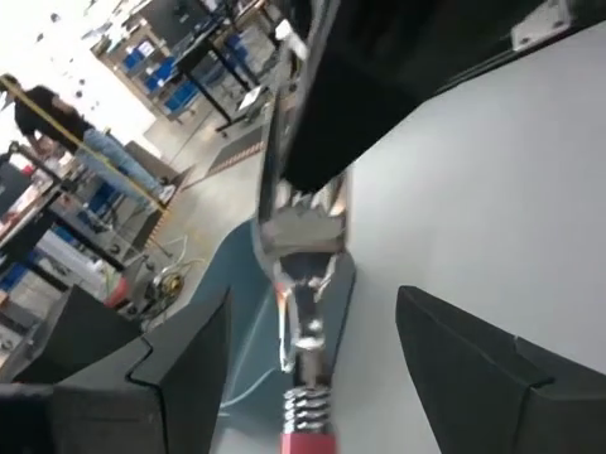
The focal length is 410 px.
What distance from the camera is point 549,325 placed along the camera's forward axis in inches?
9.87

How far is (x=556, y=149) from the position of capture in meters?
0.338

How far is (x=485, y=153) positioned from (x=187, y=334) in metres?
0.378

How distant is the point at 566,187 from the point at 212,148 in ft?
15.205

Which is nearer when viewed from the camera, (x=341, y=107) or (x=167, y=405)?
(x=167, y=405)

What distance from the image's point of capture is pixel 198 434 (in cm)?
7.7

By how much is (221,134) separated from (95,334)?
10.133 ft

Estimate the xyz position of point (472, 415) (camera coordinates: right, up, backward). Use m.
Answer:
(0.030, -0.034, -0.074)

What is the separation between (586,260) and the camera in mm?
264

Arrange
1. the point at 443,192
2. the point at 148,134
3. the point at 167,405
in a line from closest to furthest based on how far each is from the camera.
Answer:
the point at 167,405, the point at 443,192, the point at 148,134

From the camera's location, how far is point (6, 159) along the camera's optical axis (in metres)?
2.788

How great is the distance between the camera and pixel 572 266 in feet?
0.874

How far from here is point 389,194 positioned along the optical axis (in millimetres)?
440

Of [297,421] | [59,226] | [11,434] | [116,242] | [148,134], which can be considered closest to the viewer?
[11,434]

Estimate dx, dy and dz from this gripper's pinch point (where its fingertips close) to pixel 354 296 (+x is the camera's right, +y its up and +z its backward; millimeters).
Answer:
(42, -43, -262)

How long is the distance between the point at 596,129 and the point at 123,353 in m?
0.377

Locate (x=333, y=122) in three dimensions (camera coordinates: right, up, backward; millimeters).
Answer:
(7, 26, -103)

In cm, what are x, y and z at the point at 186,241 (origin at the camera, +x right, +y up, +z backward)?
(-95.7, -11.8, -328.6)

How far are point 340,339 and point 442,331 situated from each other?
0.273 m

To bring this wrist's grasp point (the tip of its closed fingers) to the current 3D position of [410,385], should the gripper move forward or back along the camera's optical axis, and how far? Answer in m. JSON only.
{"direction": "forward", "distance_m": 0.171}

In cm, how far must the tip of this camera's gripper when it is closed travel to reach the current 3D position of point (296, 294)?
0.6

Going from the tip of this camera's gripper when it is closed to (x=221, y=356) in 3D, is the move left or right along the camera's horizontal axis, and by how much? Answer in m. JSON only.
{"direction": "left", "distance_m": 0.022}

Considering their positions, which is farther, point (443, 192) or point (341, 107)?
point (443, 192)

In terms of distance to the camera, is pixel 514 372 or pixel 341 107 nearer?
pixel 514 372

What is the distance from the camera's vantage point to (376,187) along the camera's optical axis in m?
0.465

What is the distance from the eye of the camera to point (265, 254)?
0.110m

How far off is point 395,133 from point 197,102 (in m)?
5.966
